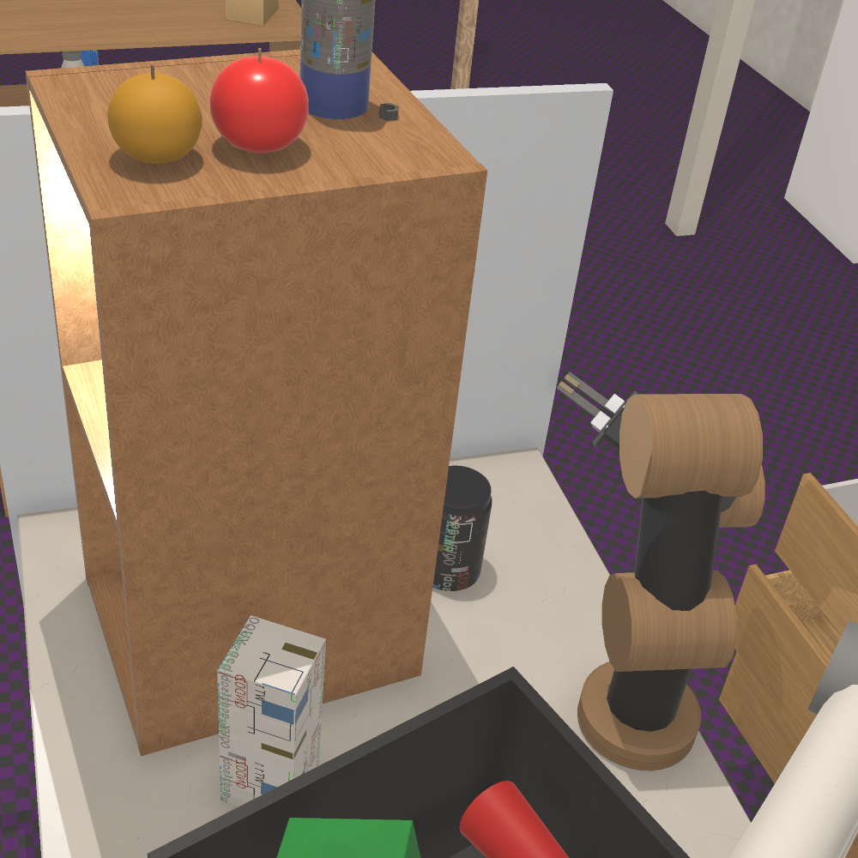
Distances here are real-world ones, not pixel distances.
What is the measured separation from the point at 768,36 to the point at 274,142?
402.1 cm

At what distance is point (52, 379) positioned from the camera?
1412 mm

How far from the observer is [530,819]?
3.620ft

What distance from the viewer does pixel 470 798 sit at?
125.4 centimetres

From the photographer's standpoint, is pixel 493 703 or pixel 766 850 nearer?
pixel 766 850

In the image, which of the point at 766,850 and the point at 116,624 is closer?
the point at 766,850

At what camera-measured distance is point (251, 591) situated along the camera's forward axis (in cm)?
117.8

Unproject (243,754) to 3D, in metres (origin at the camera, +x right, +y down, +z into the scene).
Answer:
(-0.177, 0.311, 1.169)

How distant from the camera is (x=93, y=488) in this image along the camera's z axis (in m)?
1.35

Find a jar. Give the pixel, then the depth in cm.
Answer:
[462, 529], 141.3 cm

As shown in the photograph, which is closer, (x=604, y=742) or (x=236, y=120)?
(x=236, y=120)

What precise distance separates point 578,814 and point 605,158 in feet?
10.06

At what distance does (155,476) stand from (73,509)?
0.54 meters

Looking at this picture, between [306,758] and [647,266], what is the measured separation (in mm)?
2447

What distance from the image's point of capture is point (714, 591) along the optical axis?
121.9 centimetres

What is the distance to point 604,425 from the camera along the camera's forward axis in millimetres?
1598

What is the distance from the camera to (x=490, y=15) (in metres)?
4.83

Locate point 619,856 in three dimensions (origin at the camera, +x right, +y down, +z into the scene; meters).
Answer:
(0.171, 0.385, 1.103)
